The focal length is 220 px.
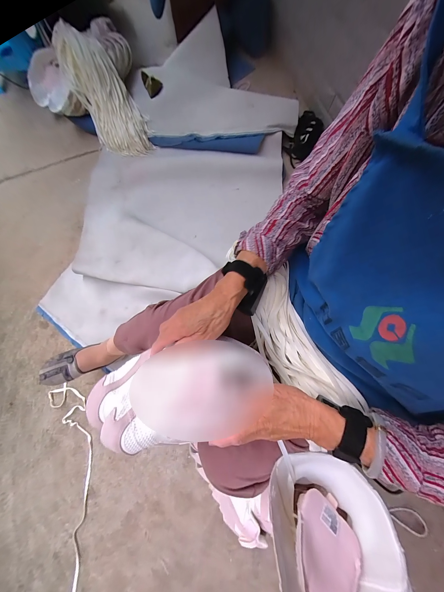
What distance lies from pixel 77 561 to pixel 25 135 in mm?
1763

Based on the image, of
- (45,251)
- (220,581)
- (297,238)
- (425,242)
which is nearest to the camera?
(425,242)

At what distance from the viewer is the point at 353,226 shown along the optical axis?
21.2cm

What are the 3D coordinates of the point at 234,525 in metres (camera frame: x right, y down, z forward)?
(0.026, 0.458, 0.431)

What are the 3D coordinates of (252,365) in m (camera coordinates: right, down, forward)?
(0.045, 0.103, 0.322)

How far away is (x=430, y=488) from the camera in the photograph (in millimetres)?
208

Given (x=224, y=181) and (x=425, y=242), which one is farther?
(x=224, y=181)

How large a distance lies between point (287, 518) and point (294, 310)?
0.29 m

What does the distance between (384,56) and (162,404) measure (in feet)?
1.41

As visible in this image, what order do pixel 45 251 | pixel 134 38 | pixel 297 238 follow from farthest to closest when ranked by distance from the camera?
1. pixel 134 38
2. pixel 45 251
3. pixel 297 238

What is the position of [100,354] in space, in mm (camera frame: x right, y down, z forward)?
(-357, 173, 636)

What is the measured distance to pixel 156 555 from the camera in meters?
0.62

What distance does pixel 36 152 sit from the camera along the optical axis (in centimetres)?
113.4

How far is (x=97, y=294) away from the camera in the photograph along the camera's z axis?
773 mm

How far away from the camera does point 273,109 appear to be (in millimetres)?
1050

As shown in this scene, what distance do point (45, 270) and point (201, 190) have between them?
0.70 m

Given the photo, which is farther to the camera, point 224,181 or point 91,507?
point 224,181

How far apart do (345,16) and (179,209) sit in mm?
736

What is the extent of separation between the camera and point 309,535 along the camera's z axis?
27.6cm

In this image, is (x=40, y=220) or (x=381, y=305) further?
(x=40, y=220)

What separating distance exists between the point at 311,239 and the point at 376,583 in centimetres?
42.9

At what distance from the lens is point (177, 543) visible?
62.2cm

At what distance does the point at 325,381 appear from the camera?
34.2 centimetres
